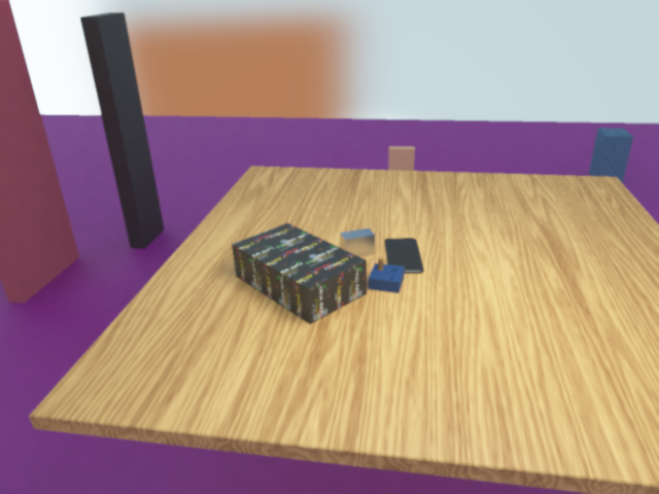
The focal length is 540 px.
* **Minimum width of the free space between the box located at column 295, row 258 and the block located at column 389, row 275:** 1.6 centimetres
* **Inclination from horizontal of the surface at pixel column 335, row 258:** 0 degrees
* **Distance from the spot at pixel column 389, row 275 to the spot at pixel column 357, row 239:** 14.4 centimetres
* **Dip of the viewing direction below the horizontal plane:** 27 degrees
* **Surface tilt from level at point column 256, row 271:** 90 degrees
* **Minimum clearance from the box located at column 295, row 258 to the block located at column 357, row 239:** 7.2 centimetres
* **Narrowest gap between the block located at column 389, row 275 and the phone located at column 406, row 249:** 0.8 centimetres
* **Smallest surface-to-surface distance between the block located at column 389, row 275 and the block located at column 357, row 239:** 8.2 centimetres
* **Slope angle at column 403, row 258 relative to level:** 0 degrees
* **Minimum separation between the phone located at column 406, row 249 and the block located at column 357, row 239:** 2.5 centimetres
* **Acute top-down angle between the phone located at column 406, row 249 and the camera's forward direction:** 3 degrees
